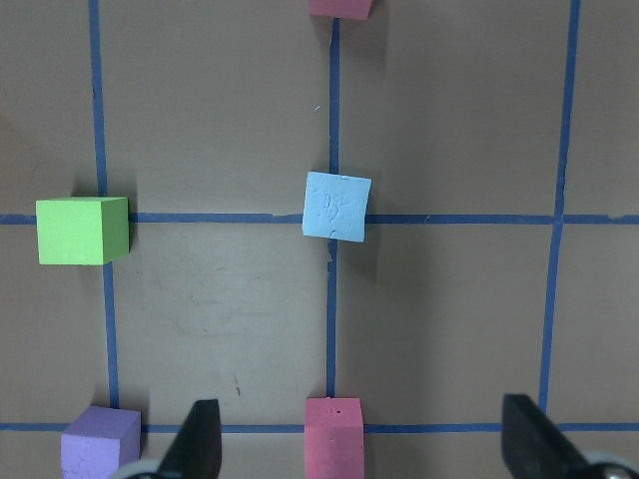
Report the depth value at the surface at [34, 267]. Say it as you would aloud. Forty-nine centimetres.
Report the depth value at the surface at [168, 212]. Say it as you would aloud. Forty-nine centimetres.
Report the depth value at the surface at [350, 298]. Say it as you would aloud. Fifty centimetres.
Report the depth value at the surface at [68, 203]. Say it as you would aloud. Forty-three centimetres.
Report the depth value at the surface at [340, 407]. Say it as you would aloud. Fifty centimetres.
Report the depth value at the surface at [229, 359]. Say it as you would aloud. Fifty-one centimetres.
